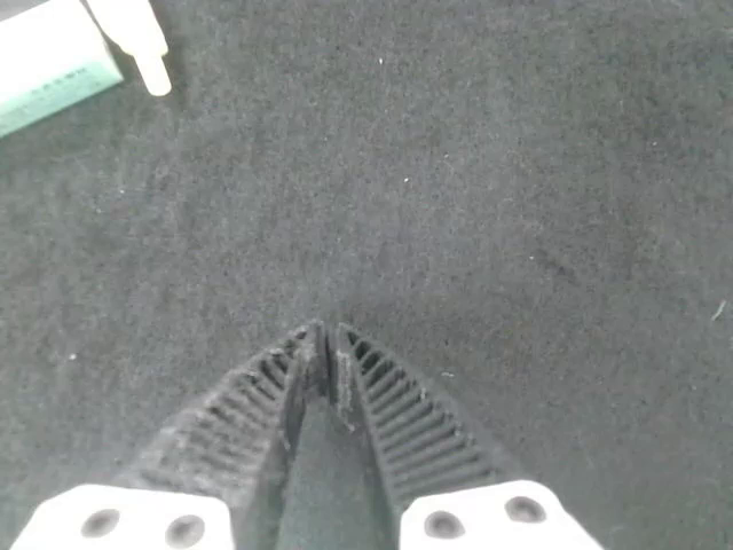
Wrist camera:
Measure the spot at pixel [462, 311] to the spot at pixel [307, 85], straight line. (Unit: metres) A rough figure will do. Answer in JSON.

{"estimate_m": 0.08}

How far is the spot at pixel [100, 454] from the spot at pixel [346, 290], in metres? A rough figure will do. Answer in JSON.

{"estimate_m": 0.07}

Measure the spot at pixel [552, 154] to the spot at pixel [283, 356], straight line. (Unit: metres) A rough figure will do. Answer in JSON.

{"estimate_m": 0.10}

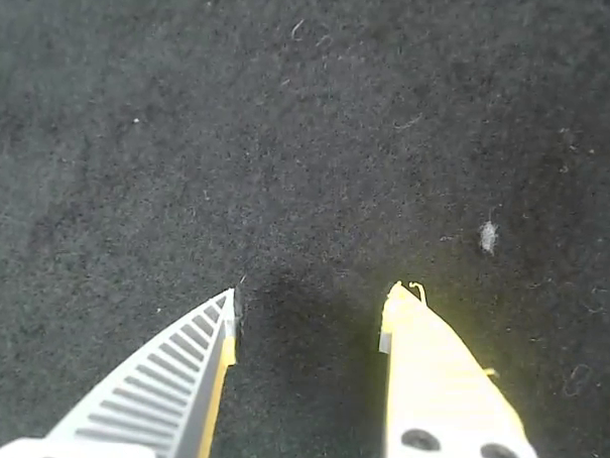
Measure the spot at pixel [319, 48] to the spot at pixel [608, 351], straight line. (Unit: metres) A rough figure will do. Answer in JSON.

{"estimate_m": 0.13}

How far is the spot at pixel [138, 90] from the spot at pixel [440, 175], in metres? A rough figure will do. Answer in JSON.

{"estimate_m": 0.09}

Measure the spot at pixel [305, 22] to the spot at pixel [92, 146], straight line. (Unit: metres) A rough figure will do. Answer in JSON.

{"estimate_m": 0.07}

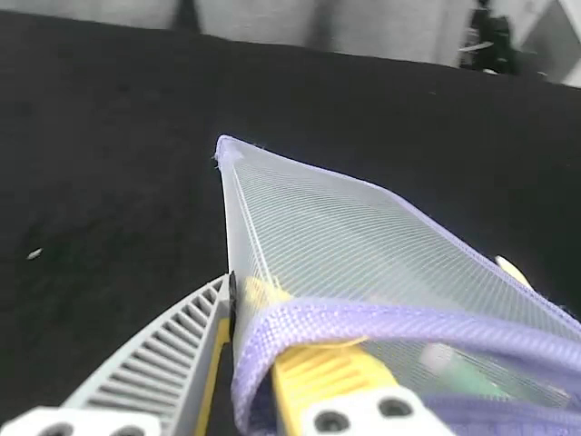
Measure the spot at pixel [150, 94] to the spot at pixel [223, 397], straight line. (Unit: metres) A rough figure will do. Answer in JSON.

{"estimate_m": 0.27}

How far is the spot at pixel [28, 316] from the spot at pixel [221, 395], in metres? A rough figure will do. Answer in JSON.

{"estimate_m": 0.14}

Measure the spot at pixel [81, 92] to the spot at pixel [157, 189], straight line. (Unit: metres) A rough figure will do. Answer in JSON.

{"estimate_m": 0.13}

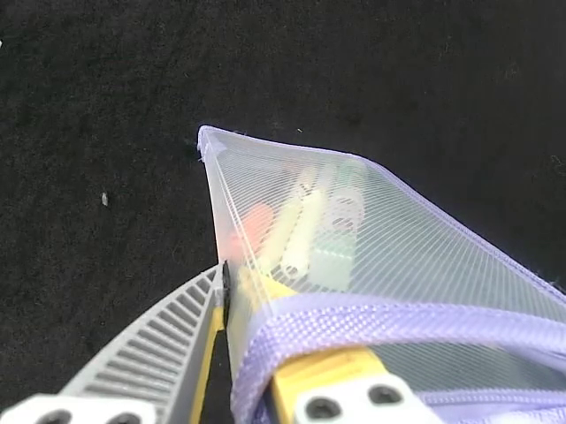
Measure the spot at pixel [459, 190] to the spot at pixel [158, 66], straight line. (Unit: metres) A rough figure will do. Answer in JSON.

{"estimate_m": 0.24}

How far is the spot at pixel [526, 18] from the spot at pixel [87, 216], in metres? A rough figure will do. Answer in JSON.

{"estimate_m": 0.37}

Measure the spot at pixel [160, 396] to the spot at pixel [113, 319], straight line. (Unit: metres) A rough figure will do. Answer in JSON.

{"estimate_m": 0.20}

